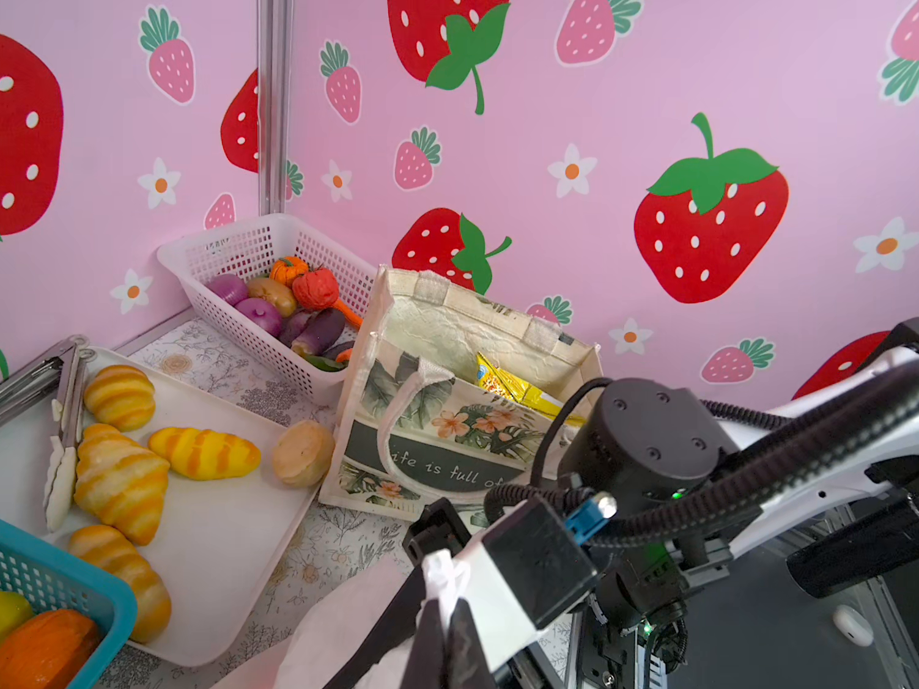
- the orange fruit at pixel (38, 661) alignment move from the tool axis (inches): 12 left and 8 down
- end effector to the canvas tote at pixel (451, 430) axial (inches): 13
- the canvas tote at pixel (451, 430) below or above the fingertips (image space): above
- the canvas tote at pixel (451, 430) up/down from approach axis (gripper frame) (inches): 6 down
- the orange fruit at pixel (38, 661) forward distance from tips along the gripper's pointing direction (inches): 5
